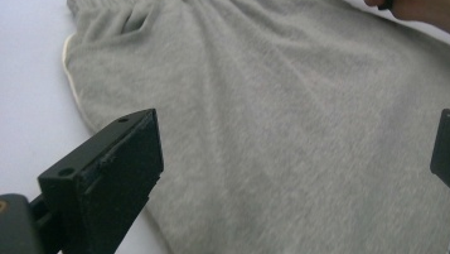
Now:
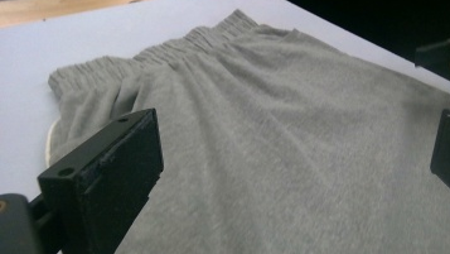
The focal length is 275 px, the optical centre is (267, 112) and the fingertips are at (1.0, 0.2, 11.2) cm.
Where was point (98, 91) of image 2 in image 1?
[111, 10]
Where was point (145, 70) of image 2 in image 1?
out of view
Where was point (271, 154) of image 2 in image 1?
[272, 80]
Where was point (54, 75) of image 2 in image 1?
out of view
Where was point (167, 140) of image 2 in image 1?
[172, 54]
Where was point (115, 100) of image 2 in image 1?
[127, 20]
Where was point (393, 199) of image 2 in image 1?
[390, 129]
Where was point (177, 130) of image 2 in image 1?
[182, 47]
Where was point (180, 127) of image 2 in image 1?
[186, 45]
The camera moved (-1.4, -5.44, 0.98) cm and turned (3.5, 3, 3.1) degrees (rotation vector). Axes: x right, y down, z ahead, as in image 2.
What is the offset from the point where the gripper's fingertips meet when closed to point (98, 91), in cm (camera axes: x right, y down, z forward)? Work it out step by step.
Same point in image 1: (111, 10)
Lens distortion: small
Without the rotation = (111, 10) rotated by (-3.5, -3, -3.1) degrees = (90, 35)
Disparity in y = 35 - 91 = -56 px
Pixels from centre = 35 - 112 = -77 px
Depth = (focal length * move down - pixels from centre * move ahead) / disparity = (275 * (-5.44) - (-77) * 0.98) / (-56) = (-1496 - (-75.46)) / (-56) = -1420.54 / (-56) = 25.4 cm
Right of the camera: about -15.8 cm
Down from the camera: about -2.0 cm
Offset = (right, down, depth) - fingertips = (-15.8, -2.0, 25.4) - (1.0, 0.2, 11.2) = (-16.8, -2.2, 14.2) cm
If I closed now, would that point be between the fingertips? no
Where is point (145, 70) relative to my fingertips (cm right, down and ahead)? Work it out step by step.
Same point in image 1: out of view, so can't triangulate
Depth: about 29.1 cm
Right of the camera = (x - centre x) * depth / focal length = (145 - 267) * 29.1 / 275 = -12.9 cm
Down from the camera = (y - centre y) * depth / focal length = (70 - 112) * 29.1 / 275 = -4.4 cm
Offset = (right, down, depth) - fingertips = (-12.9, -4.4, 29.1) - (1.0, 0.2, 11.2) = (-13.9, -4.6, 17.9) cm
If I closed now, would that point be between the fingertips? no
